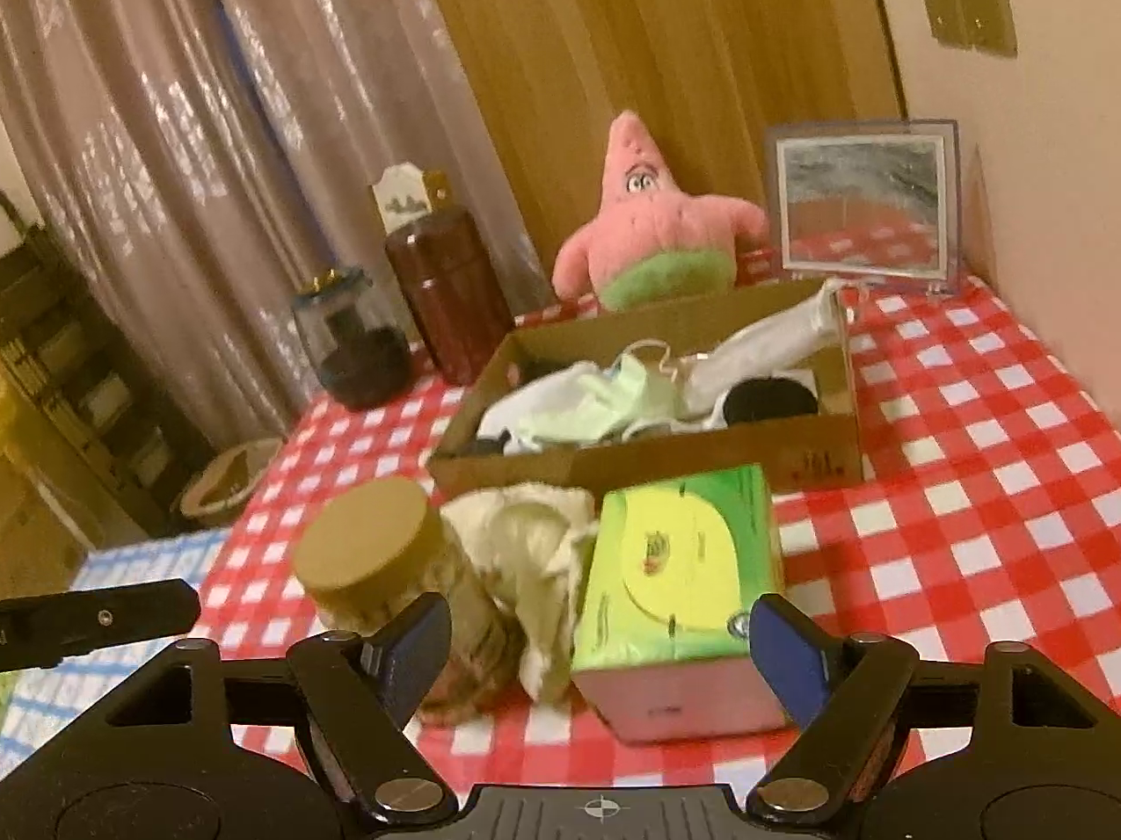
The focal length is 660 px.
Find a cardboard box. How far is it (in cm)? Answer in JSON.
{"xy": [687, 552], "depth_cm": 33.0}
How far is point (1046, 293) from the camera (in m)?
0.463
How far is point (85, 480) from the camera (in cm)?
169.7
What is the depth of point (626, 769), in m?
0.329
